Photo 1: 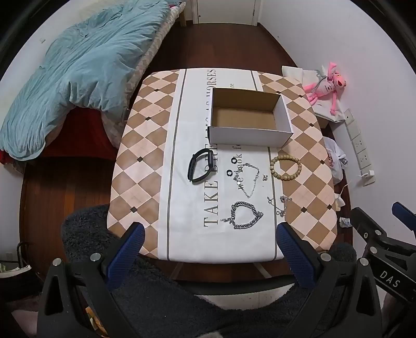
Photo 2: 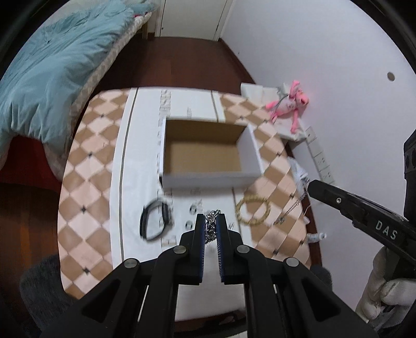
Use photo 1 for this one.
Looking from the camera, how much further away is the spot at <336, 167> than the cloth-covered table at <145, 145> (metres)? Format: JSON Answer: {"answer_m": 0.276}
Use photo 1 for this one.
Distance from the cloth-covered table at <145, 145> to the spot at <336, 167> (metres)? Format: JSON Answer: {"answer_m": 0.876}
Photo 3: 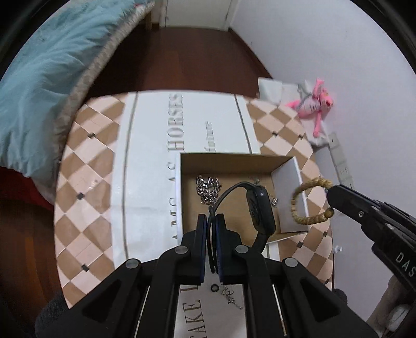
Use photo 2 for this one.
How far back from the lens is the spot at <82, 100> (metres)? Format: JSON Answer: {"answer_m": 0.365}
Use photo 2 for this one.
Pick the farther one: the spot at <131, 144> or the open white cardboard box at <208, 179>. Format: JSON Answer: {"answer": "spot at <131, 144>"}
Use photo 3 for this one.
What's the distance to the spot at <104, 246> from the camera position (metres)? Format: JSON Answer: {"answer_m": 0.189}
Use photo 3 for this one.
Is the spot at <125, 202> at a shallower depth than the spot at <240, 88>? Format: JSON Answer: {"answer": true}
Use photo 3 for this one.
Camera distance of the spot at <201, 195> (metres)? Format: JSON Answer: {"answer_m": 0.246}
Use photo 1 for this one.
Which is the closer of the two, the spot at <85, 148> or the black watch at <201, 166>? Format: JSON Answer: {"answer": "black watch at <201, 166>"}
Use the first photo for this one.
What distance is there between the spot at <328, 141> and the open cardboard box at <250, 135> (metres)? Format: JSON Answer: {"answer_m": 0.731}
